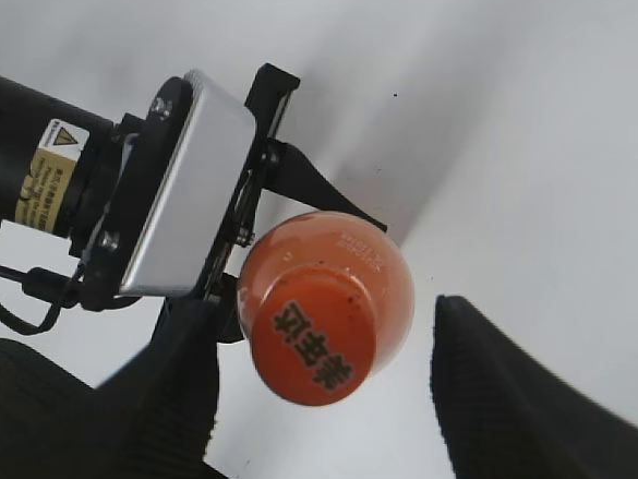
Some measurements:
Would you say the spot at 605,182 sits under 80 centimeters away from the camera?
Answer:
yes
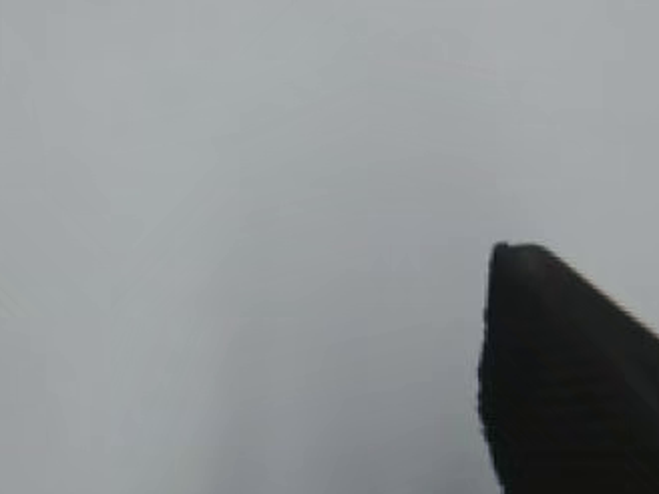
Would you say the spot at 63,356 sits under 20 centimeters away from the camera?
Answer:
no
